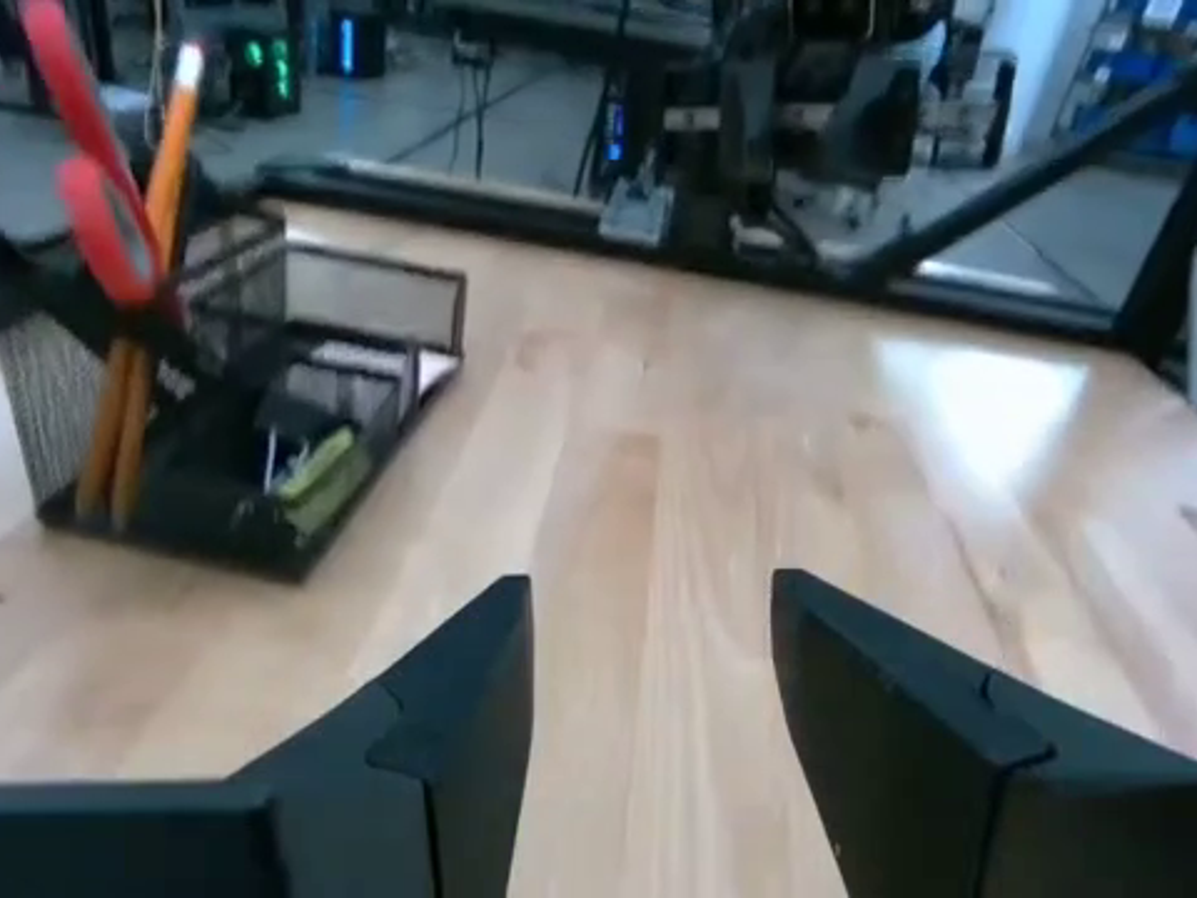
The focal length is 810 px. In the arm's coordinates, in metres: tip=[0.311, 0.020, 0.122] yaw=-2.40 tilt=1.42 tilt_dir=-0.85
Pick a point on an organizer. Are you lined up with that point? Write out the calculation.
Organizer: pixel (218, 402)
Going straight down, the gripper lands: below the picture
Offset right in the picture ≈ -0.138 m
Offset up in the picture ≈ 0.198 m
Picture right, in the arm's axes = (cos(yaw), sin(yaw)) = (cos(-2.40), sin(-2.40)) = (-0.737, -0.675)
Picture up, in the arm's axes = (-sin(yaw), cos(yaw)) = (0.675, -0.737)
Move = offset right · picture right + offset up · picture up = -0.138 · (-0.737, -0.675) + 0.198 · (0.675, -0.737) = (0.235, -0.053) m
Goal = tip + move = (0.311, 0.020) + (0.235, -0.053) = (0.546, -0.033) m
Distance to move = √(0.235² + (-0.053)²) = 0.241 m
Lined up (within 0.02 m)? 0.241 ≥ 0.02, so no
